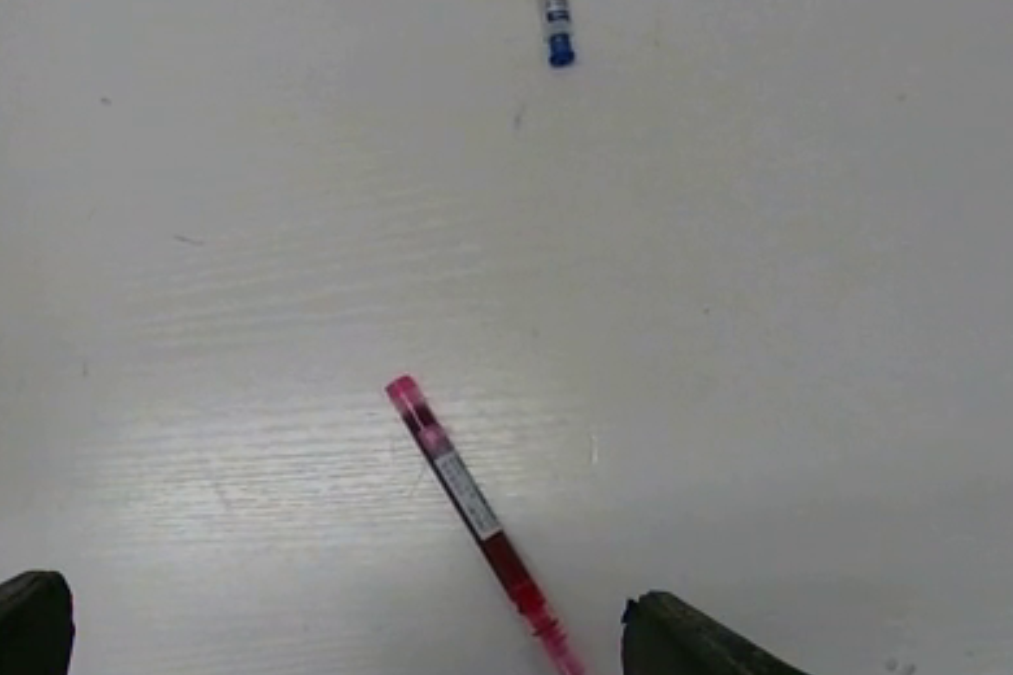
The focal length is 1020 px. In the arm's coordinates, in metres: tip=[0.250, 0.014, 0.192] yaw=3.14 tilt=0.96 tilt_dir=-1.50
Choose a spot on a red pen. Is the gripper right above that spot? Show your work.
Red pen: at (409, 401)
Where the gripper would land: (423, 582)
Offset right in the image ≈ -0.004 m
Offset up in the image ≈ 0.058 m
Image right, in the arm's axes = (cos(yaw), sin(yaw)) = (cos(3.14), sin(3.14)) = (-1.000, 0.002)
Image up, in the arm's axes = (-sin(yaw), cos(yaw)) = (-0.002, -1.000)
Move = offset right × image right + offset up × image up = -0.004 × (-1.000, 0.002) + 0.058 × (-0.002, -1.000) = (0.004, -0.058) m
New position = tip + move = (0.250, 0.014) + (0.004, -0.058) = (0.254, -0.044) m
Distance to move = √(0.004² + (-0.058)²) = 0.058 m
Lined up (within 0.02 m)? 0.058 ≥ 0.02, so no
